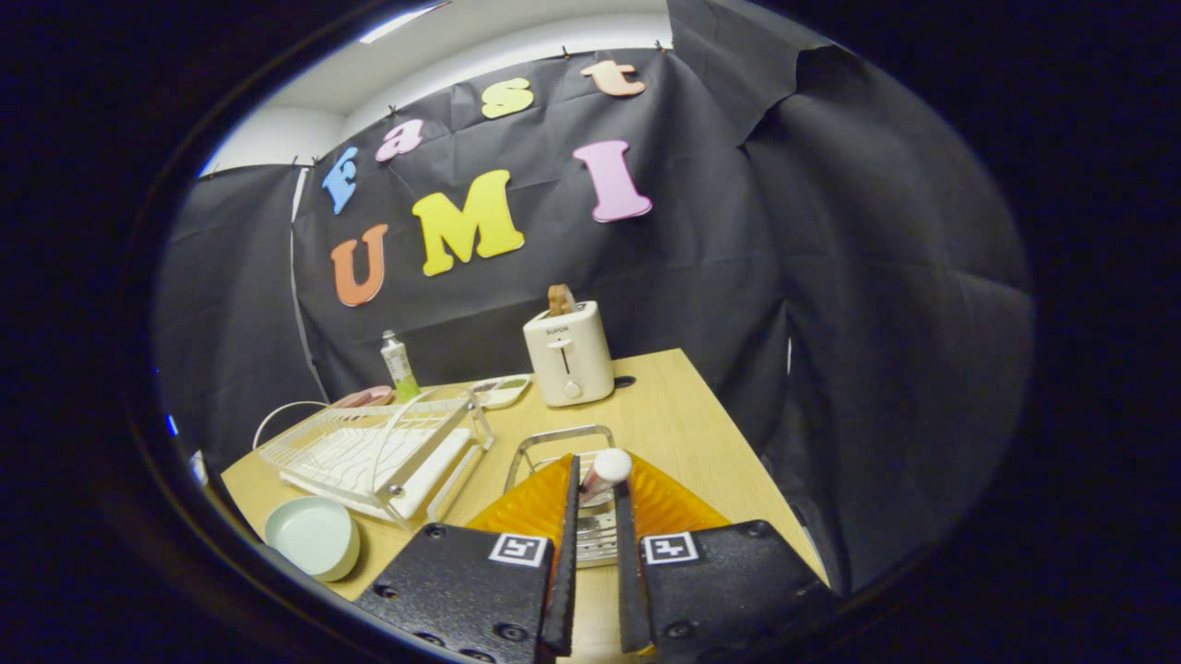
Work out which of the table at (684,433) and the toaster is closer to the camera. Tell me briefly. Going with the table.
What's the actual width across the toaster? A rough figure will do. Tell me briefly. roughly 122 millimeters
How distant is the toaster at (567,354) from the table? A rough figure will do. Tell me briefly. Around 224 millimeters.
